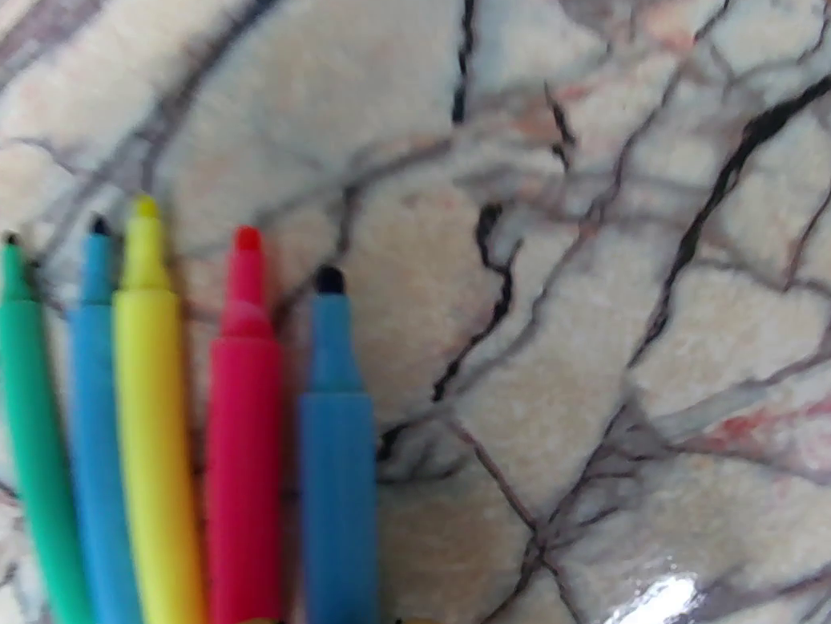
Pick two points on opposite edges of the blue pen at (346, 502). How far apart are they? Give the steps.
Physical size ≈ 1.4 cm
Endpoints: (302, 504), (375, 501)
Size in the image = √((375 - 302)² + (504 - 501)²) = 73 px
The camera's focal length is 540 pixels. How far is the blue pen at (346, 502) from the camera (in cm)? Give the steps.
Depth = focal length × physical size / size in the image = 540 × 1.4 / 73 = 10.4 cm
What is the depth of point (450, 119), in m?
0.116
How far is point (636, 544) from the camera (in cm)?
9.4
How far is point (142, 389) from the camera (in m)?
0.113
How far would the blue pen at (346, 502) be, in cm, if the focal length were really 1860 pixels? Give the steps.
Depth = focal length × physical size / size in the image = 1860 × 1.4 / 73 = 35.7 cm
